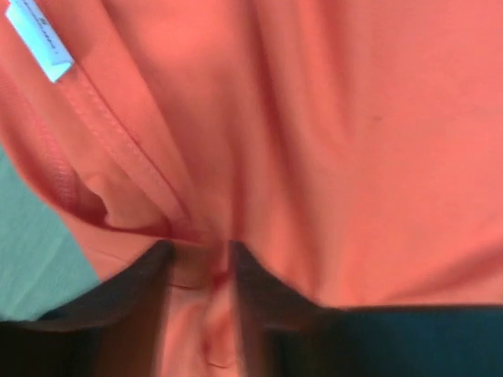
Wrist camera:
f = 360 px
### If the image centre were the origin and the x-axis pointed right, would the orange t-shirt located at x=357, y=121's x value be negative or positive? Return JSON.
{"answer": "positive"}

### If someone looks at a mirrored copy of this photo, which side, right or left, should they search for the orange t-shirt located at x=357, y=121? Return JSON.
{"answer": "left"}

